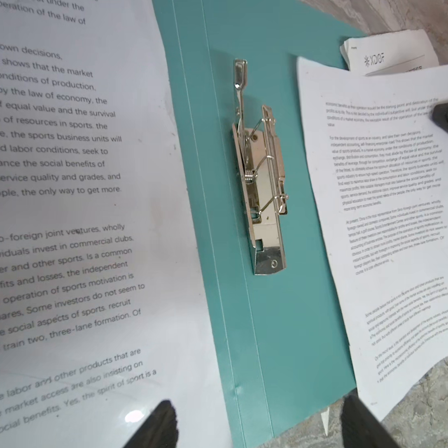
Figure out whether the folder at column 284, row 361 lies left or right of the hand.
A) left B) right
B) right

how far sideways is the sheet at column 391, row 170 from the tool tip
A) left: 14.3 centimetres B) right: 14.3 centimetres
B) right: 14.3 centimetres

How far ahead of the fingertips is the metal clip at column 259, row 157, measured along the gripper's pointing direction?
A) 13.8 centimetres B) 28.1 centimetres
A) 13.8 centimetres

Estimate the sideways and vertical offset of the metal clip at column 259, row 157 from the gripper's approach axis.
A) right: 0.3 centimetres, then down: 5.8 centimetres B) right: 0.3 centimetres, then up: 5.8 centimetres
B) right: 0.3 centimetres, then up: 5.8 centimetres

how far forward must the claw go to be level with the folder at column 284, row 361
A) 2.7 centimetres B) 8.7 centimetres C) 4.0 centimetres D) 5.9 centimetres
B) 8.7 centimetres

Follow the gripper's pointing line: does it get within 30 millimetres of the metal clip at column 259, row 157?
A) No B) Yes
A) No

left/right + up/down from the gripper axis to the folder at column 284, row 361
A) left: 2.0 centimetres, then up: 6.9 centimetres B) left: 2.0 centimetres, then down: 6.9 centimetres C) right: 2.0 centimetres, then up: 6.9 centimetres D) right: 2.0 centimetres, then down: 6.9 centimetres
D) right: 2.0 centimetres, then down: 6.9 centimetres

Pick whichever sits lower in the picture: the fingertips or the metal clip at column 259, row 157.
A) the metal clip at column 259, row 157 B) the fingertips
B) the fingertips

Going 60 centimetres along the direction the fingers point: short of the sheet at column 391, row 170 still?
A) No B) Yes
A) No

